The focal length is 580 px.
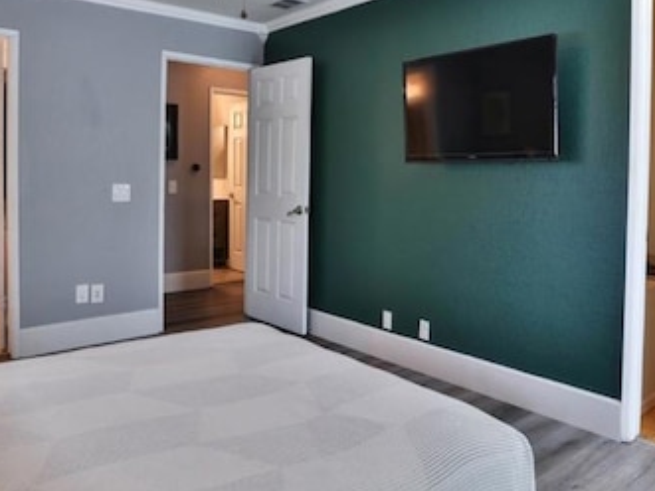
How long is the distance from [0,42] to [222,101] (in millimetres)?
2925

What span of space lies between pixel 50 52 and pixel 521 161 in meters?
3.16

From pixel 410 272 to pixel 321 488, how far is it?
257 cm

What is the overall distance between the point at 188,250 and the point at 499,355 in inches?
155

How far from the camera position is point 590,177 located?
274 centimetres

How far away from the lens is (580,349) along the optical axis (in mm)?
2851

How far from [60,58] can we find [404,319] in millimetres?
2909

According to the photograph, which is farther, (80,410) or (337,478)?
(80,410)

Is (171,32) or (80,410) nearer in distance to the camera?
(80,410)

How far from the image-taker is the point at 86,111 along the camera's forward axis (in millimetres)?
4139

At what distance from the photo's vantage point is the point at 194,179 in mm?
6274

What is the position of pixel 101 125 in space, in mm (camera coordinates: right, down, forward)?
(-1593, -866, 4216)

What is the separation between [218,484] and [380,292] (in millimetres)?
2790

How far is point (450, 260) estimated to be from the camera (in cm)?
349

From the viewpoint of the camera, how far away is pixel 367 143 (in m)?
4.03

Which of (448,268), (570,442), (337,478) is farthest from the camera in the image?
(448,268)

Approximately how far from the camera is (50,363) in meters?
2.09

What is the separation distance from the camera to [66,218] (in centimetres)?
416

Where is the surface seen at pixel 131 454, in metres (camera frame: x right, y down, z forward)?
(-0.44, 0.46, 1.41)

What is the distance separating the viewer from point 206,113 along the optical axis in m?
6.27

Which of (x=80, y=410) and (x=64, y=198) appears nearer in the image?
(x=80, y=410)

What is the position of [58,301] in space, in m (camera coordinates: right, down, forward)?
(-1.82, 0.36, 4.18)

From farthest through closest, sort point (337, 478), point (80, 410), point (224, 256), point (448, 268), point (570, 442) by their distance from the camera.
point (224, 256), point (448, 268), point (570, 442), point (80, 410), point (337, 478)
